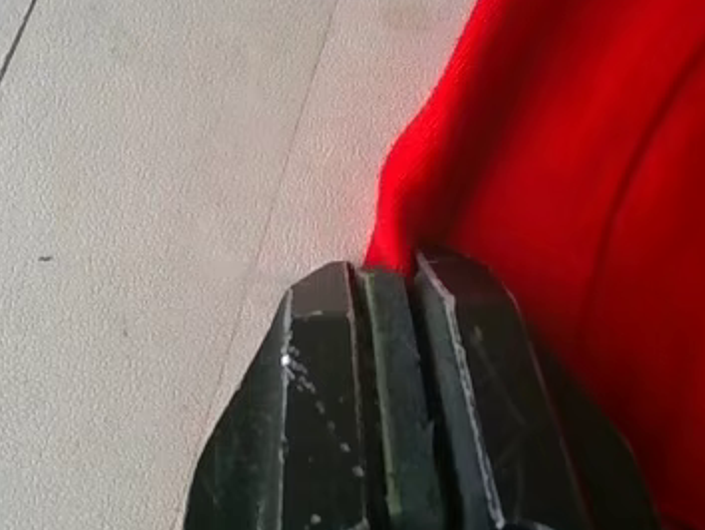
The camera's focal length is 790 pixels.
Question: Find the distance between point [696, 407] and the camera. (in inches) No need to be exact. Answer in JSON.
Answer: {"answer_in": 4}

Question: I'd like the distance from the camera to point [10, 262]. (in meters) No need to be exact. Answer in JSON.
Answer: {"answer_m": 0.10}

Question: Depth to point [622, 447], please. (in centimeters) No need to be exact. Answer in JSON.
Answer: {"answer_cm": 7}

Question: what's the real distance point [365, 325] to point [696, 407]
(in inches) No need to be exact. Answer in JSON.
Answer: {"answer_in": 2}

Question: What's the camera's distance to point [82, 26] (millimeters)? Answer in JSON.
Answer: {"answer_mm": 110}

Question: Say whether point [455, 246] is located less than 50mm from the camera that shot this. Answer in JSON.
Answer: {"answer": false}

